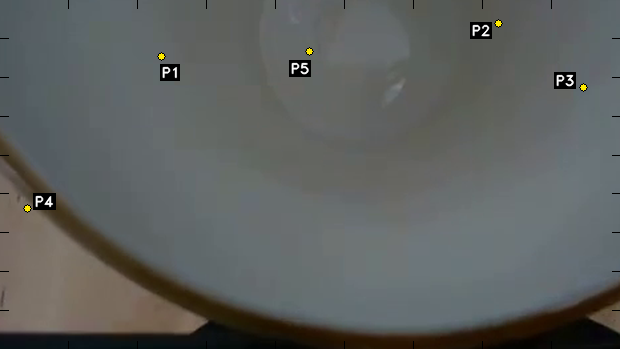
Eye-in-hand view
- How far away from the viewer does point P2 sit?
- 0.130 m
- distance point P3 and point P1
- 0.108 m
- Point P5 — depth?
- 0.152 m
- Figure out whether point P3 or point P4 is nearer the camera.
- Point P3
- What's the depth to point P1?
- 0.117 m
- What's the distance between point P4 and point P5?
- 0.120 m
